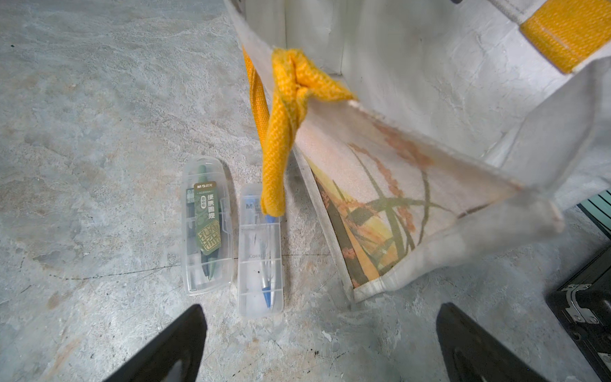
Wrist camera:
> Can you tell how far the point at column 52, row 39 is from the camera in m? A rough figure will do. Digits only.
0.33
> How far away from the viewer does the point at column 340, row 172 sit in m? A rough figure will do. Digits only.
0.14
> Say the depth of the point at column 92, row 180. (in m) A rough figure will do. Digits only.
0.26
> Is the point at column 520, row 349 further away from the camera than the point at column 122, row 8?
No
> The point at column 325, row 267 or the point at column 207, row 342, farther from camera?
point at column 325, row 267
